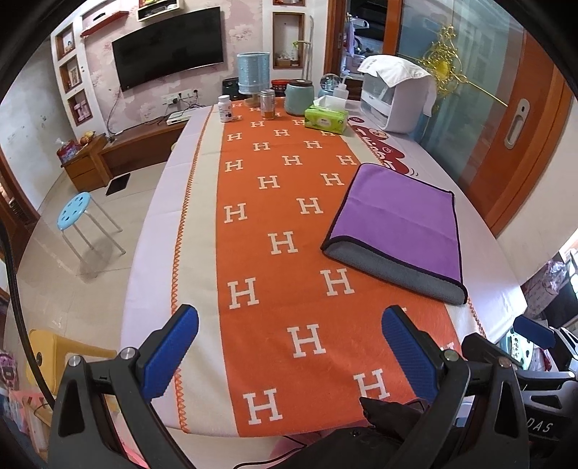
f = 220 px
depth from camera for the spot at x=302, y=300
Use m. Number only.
0.329
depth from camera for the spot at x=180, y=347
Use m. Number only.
0.088
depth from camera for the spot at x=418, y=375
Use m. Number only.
0.068
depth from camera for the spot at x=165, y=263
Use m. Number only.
0.360
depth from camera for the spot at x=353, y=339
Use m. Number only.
0.291
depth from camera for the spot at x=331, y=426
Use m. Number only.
0.216
